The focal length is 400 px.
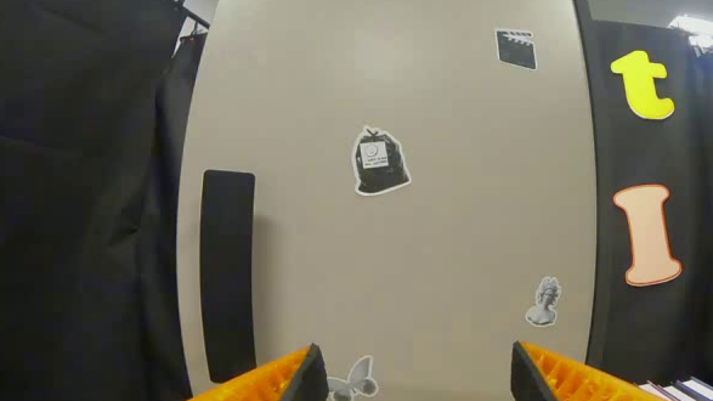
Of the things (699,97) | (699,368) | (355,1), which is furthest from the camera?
(699,97)

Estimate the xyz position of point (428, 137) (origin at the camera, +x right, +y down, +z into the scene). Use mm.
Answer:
(53, -53, 283)

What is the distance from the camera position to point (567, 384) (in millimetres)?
102

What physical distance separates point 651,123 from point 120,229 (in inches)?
58.15

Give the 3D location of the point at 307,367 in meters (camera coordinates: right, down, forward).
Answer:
(-0.021, 0.074, 0.138)

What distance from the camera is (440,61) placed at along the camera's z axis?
11.35 inches

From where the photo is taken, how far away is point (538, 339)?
11.70 inches

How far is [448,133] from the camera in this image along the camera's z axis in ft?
0.944

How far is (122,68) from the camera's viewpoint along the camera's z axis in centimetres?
97.2

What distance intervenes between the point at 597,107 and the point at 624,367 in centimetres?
81.3

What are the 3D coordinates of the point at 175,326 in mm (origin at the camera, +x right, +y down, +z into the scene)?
(-442, 342, 812)

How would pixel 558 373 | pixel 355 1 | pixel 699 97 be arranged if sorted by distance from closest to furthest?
pixel 558 373 < pixel 355 1 < pixel 699 97

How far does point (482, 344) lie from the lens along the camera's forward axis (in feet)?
0.938

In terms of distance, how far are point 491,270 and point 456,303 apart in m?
0.042

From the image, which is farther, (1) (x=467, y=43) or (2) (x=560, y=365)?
(1) (x=467, y=43)

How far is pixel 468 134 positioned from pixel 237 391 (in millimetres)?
258

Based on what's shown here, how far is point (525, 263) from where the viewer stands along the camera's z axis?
0.299 metres

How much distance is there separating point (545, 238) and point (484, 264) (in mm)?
67

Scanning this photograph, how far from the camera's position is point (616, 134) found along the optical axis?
85.3 cm

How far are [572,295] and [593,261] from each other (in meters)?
0.043

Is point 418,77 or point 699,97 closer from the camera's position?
point 418,77

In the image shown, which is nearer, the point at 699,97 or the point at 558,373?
the point at 558,373

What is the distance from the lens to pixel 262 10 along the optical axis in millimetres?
253
